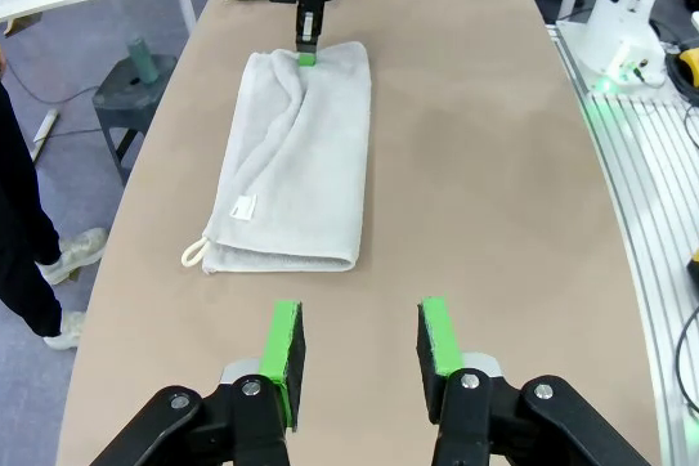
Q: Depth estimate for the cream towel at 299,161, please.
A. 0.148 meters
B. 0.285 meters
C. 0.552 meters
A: C
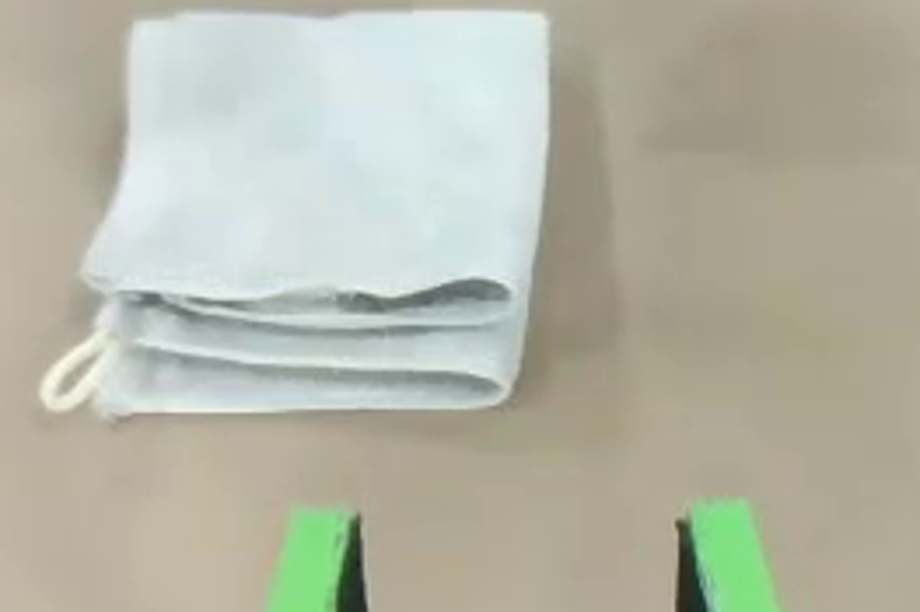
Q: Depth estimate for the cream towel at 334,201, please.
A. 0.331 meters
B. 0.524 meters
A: B
